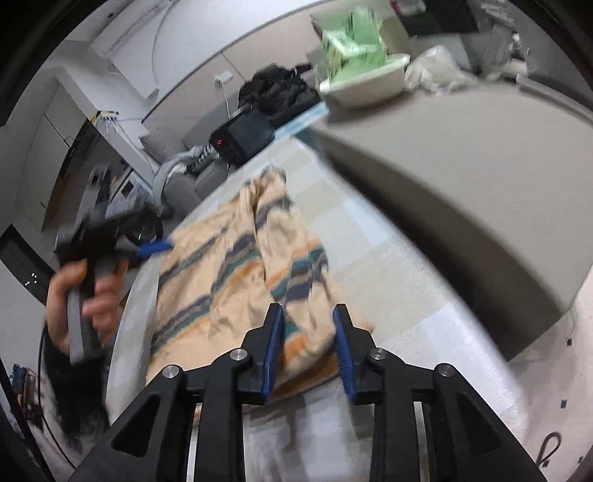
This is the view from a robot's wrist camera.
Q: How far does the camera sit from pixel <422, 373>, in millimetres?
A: About 68mm from the camera.
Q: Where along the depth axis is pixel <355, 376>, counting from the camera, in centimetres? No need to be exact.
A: It's about 7cm away.
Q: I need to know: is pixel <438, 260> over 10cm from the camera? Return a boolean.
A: True
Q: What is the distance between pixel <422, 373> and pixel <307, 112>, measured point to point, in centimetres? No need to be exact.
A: ~123cm
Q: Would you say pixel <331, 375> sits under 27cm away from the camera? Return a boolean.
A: True
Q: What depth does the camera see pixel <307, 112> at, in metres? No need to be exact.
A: The camera is 1.01m from pixel <307, 112>.
